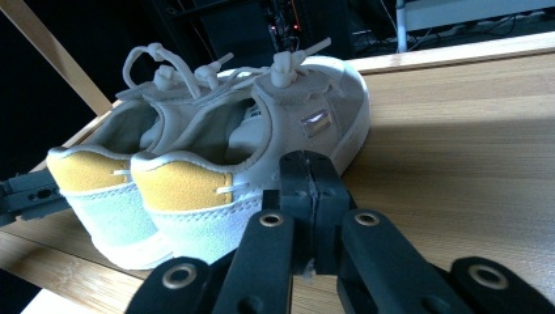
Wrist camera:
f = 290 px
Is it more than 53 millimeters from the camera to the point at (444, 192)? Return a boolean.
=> True
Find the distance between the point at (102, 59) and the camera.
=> About 1202 millimeters
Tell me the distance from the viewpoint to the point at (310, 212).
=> About 76 millimeters
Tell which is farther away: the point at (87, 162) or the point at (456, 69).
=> The point at (456, 69)
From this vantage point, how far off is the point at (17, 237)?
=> About 208 millimeters
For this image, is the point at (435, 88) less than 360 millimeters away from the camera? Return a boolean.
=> True
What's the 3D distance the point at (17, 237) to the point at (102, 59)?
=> About 1231 millimeters
